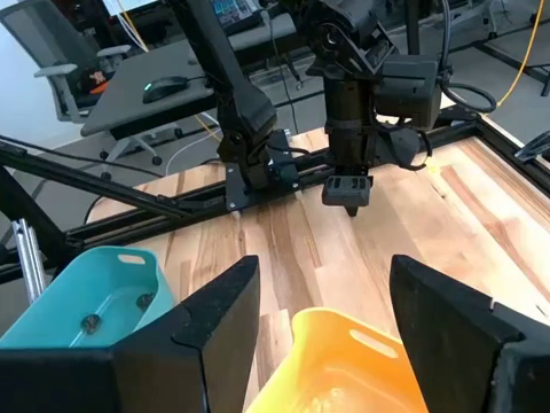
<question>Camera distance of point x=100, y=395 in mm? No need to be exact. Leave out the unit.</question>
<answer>36</answer>
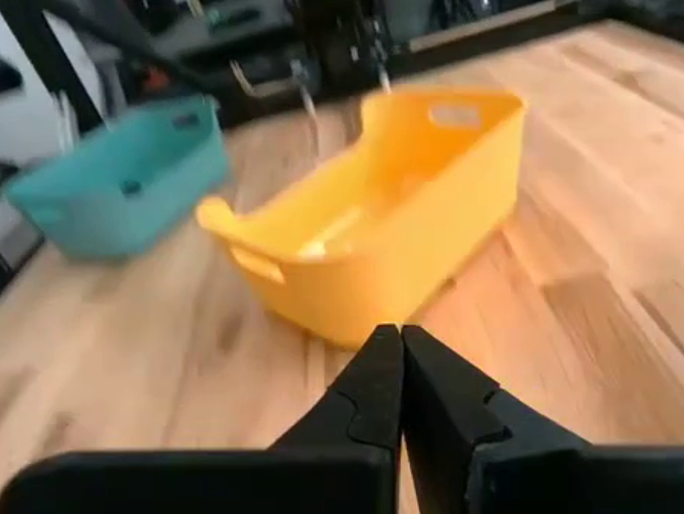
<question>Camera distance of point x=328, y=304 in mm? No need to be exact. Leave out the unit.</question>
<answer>260</answer>
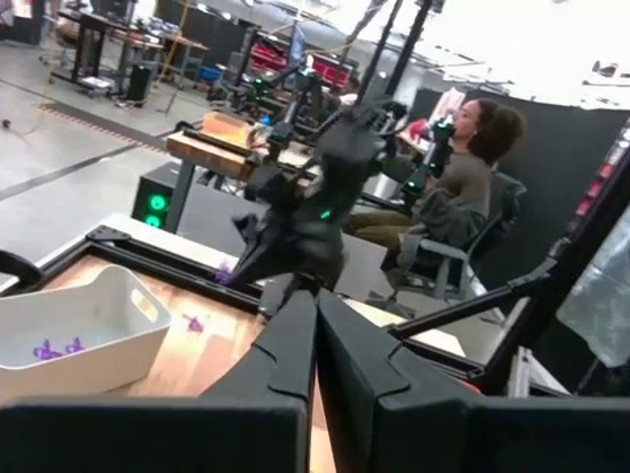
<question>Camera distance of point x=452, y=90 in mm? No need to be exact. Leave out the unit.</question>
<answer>4732</answer>
